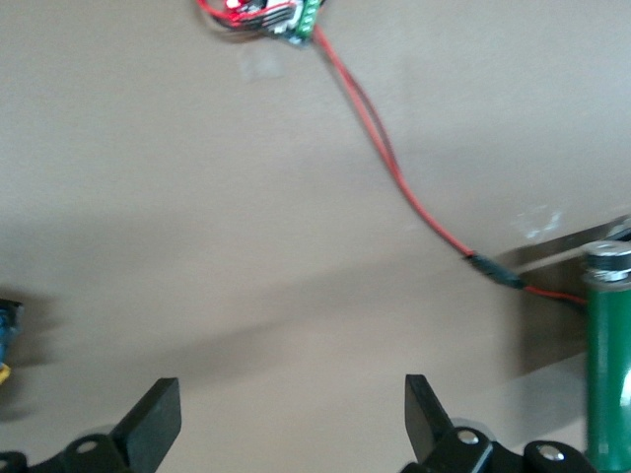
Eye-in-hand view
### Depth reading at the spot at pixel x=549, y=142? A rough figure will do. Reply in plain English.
From the viewpoint of this photo, the spot at pixel x=549, y=142 is 29 cm away.

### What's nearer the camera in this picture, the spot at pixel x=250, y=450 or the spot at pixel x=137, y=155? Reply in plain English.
Between the spot at pixel x=250, y=450 and the spot at pixel x=137, y=155, the one more in the foreground is the spot at pixel x=137, y=155.

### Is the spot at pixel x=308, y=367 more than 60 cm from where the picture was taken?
no

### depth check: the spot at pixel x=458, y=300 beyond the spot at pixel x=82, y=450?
yes

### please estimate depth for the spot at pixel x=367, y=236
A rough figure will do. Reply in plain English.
The depth of the spot at pixel x=367, y=236 is 26 cm.

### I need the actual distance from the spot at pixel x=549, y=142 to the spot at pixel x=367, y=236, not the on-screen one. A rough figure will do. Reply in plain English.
The actual distance between the spot at pixel x=549, y=142 and the spot at pixel x=367, y=236 is close to 16 cm.

